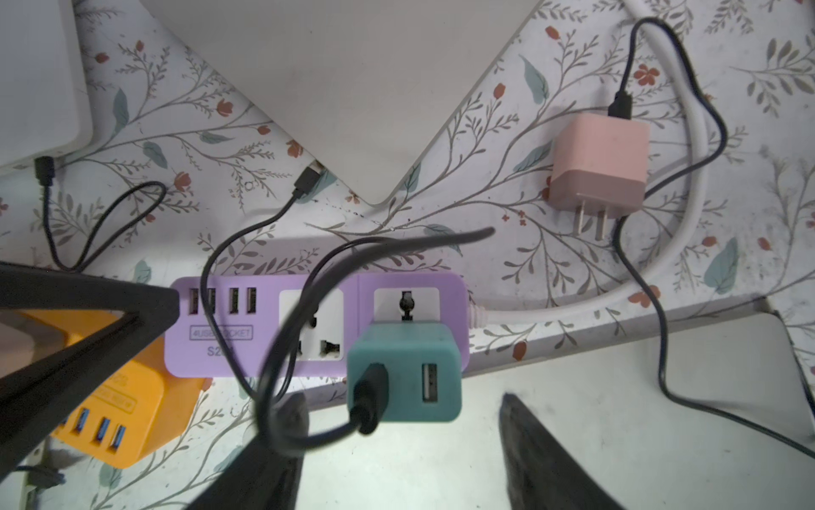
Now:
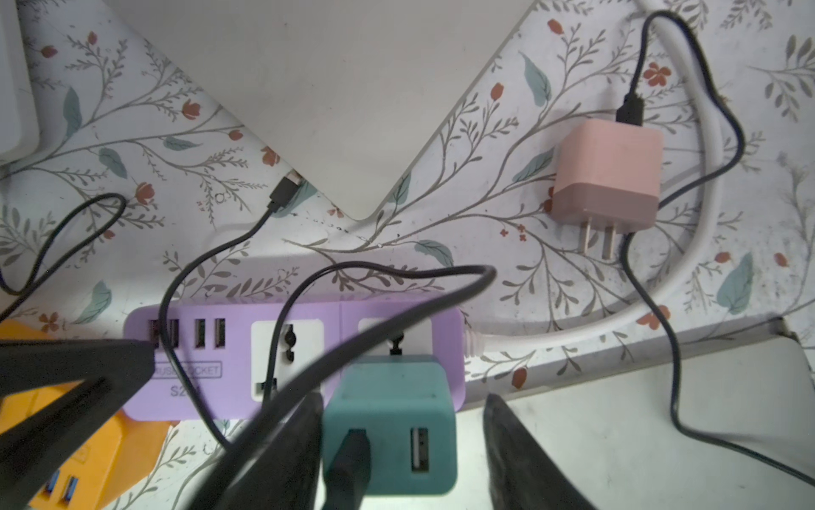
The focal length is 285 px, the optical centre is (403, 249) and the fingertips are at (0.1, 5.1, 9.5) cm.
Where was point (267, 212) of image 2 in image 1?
[291, 198]
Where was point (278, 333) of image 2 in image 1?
[303, 302]
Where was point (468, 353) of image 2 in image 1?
[472, 325]
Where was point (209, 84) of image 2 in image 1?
[242, 80]
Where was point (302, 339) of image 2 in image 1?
[324, 307]
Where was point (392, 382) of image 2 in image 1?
[405, 333]
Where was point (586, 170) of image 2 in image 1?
[579, 158]
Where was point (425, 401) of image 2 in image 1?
[434, 342]
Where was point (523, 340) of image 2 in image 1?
[523, 313]
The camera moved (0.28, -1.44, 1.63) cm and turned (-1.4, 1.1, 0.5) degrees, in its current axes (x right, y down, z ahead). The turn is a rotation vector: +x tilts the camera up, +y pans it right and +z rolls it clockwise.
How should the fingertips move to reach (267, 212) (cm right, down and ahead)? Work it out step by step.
Match in image 1: (291, 198)
Lens distortion: small, but non-square pixels can throw off triangulation
Estimated depth ≈ 16.4 cm
Right of the camera = (x - centre x) * depth / focal length = (267 - 403) * 16.4 / 285 = -7.8 cm
Down from the camera = (y - centre y) * depth / focal length = (212 - 249) * 16.4 / 285 = -2.1 cm
From the fingertips = (right, down, depth) - fingertips = (-7.8, -2.1, 16.4) - (0.1, 5.1, 9.5) = (-7.9, -7.2, 6.9) cm
Between the fingers? no
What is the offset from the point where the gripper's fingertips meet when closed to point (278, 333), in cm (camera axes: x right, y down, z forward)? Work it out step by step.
Match in image 1: (303, 302)
Lens distortion: small
Without the rotation = (303, 302) rotated by (1.4, -1.1, -0.5) degrees = (298, 296)
Shift in y = 296 - 333 = -37 px
Pixels from centre = 296 - 249 = 47 px
Depth = (focal length * move down - pixels from centre * move ahead) / shift = (285 * (-1.44) - 47 * 1.63) / (-37) = (-410.4 - 76.61) / (-37) = -487.01 / (-37) = 13.2 cm
Right of the camera ≈ -5.8 cm
Down from the camera ≈ 3.6 cm
From the fingertips = (right, down, depth) - fingertips = (-5.8, 3.6, 13.2) - (0.1, 5.1, 9.5) = (-5.9, -1.5, 3.7) cm
Between the fingers? no
